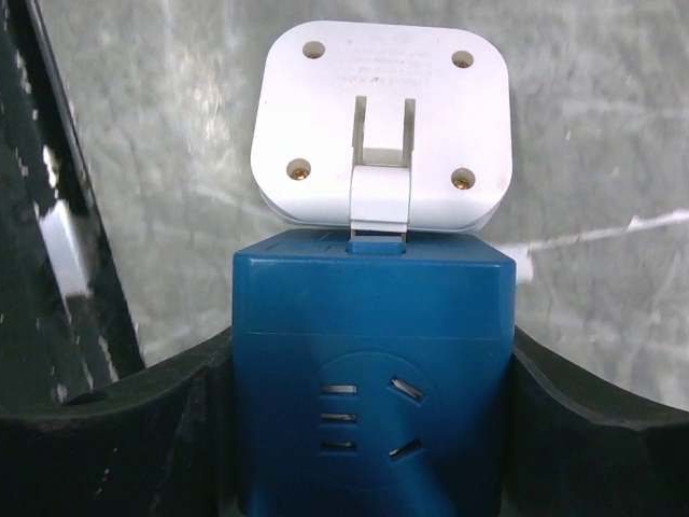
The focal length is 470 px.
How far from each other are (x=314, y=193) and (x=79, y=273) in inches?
3.69

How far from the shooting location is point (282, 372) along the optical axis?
3.79 inches

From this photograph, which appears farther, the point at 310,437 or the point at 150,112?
the point at 150,112

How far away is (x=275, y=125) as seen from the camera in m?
0.12

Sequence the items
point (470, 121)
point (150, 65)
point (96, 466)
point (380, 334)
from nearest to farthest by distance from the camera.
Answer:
point (96, 466)
point (380, 334)
point (470, 121)
point (150, 65)

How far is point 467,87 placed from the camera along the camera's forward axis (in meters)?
0.12

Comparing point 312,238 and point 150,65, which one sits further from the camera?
point 150,65

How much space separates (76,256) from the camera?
16.0 centimetres

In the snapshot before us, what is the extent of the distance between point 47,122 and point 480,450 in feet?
0.51

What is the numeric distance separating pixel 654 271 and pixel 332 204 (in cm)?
11.3

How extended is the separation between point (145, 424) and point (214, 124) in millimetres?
102

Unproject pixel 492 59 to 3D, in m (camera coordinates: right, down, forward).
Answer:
(0.040, -0.053, 0.121)

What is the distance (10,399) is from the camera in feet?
0.55

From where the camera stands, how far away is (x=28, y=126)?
154 millimetres

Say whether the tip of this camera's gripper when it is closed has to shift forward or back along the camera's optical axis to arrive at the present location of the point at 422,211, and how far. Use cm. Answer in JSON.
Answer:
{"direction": "back", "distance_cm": 3.7}

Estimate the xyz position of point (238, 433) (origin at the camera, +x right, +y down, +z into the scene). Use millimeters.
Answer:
(-23, 38, 104)

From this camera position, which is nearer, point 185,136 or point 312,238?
point 312,238

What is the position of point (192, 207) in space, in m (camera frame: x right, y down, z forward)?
(-0.048, -0.016, 0.155)

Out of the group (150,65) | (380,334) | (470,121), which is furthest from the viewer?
(150,65)

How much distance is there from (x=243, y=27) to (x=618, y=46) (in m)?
0.12

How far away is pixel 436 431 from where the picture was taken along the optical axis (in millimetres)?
94

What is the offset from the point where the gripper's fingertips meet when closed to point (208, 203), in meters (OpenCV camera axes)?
(-0.054, -0.036, 0.005)

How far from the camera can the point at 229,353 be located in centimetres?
10.4

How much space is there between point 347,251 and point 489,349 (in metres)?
0.04

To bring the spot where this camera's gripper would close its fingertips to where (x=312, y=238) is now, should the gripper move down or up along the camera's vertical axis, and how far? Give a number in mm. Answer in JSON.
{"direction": "up", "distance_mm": 23}

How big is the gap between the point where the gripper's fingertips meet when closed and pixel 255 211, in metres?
0.05

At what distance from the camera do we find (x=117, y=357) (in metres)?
0.17
